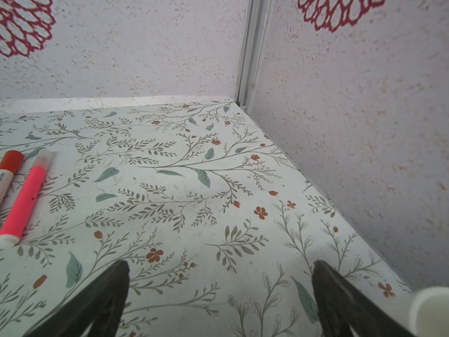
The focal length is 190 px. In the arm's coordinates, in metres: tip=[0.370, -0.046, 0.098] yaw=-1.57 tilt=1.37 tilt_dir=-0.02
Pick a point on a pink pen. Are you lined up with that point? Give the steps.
Pink pen: pixel (9, 236)
Going straight down, the gripper lands at: (213, 326)
Error right in the picture ≈ -0.188 m
Error up in the picture ≈ 0.056 m
Picture right, in the arm's axes = (cos(yaw), sin(yaw)) = (cos(-1.57), sin(-1.57)) = (0.001, -1.000)
Picture up, in the arm's axes = (-sin(yaw), cos(yaw)) = (1.000, 0.001)
Move = error right × picture right + error up × picture up = -0.188 × (0.001, -1.000) + 0.056 × (1.000, 0.001) = (0.056, 0.188) m
Goal = tip + move = (0.370, -0.046) + (0.056, 0.188) = (0.426, 0.142) m
Length of the move = √(0.056² + 0.188²) = 0.196 m
Lined up (within 0.02 m)? 0.196 ≥ 0.02, so no
